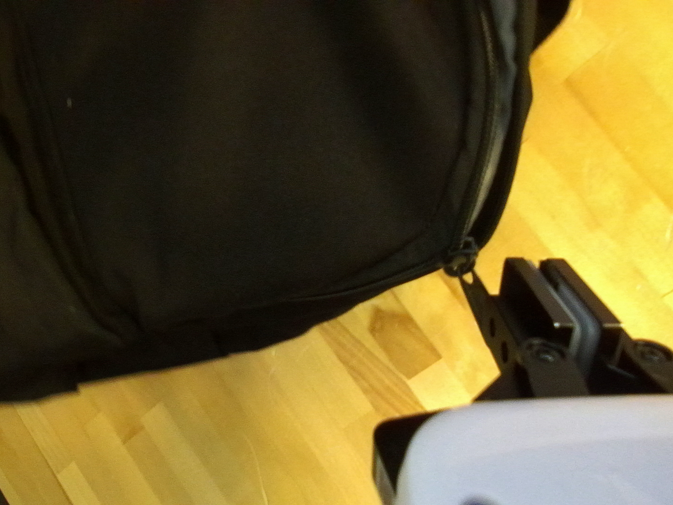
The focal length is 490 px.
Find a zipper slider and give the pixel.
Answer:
[460, 257]

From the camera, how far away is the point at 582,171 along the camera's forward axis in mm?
258

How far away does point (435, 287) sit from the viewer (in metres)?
0.287

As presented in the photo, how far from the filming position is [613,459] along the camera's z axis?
7.0 centimetres

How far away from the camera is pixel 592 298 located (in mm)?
131

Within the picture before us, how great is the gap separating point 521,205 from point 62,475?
0.417 meters

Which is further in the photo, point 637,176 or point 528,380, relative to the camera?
point 637,176

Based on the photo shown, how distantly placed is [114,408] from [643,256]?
0.376 m

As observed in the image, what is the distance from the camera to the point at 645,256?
25.2cm

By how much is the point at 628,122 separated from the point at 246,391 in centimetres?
28.1

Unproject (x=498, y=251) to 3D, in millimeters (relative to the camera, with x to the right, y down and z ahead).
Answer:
(91, -1, 275)

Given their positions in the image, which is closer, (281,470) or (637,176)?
(637,176)

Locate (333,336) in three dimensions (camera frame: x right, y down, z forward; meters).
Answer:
(-0.002, 0.054, 0.313)

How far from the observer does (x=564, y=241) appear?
0.865 feet

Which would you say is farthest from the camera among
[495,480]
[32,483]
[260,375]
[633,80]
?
[32,483]

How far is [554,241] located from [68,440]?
39.9cm

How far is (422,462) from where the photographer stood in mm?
73

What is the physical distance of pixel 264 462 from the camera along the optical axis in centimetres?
34.0
